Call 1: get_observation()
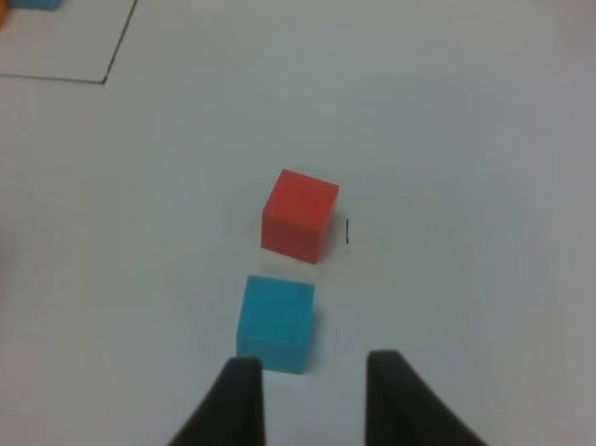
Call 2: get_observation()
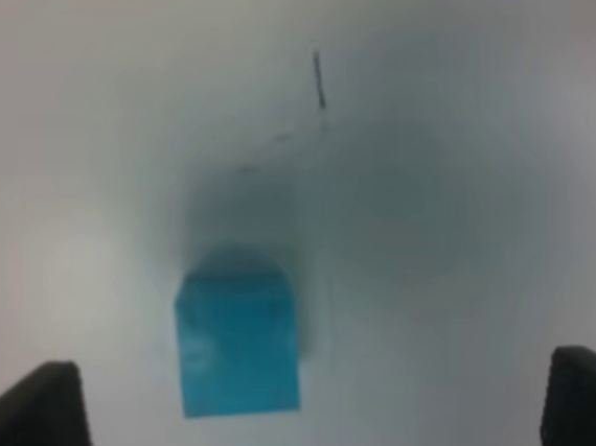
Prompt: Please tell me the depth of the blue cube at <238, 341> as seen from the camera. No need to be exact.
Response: 0.21 metres

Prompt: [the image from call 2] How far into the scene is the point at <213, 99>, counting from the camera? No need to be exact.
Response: 0.24 metres

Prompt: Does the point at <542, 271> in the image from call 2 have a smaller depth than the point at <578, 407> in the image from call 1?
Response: yes

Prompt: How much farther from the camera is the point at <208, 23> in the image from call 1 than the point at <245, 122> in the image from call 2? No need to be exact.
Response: 0.34 metres

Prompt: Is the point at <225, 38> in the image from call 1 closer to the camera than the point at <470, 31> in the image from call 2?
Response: no

